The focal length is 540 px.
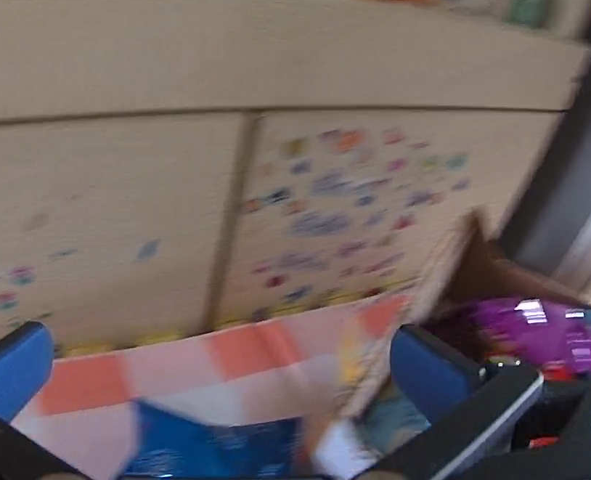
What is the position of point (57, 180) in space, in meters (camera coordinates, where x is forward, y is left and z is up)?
(0.226, 0.107, 0.026)

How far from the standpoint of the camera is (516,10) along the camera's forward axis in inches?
13.33

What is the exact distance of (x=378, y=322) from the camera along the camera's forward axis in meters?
0.386

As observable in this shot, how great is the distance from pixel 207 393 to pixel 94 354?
7.3cm

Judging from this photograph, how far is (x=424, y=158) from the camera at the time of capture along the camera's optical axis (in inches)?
12.99

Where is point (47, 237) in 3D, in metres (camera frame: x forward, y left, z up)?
(0.243, 0.120, 0.000)

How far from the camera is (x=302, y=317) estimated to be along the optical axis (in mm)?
371

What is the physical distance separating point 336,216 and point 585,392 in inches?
9.79

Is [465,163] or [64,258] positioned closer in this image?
[64,258]

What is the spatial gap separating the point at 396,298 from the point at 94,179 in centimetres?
25.4

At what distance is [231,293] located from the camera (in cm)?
33.3

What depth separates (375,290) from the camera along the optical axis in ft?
1.333

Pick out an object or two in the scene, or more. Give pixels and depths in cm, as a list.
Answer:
- checkered bag (229, 367): 32.3 cm

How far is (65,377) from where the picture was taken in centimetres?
28.4

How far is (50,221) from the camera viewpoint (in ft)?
0.783

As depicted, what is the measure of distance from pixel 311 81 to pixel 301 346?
0.573 feet

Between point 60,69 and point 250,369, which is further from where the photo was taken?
point 250,369

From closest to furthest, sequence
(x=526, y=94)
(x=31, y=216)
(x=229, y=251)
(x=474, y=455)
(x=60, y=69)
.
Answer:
(x=474, y=455), (x=60, y=69), (x=31, y=216), (x=229, y=251), (x=526, y=94)
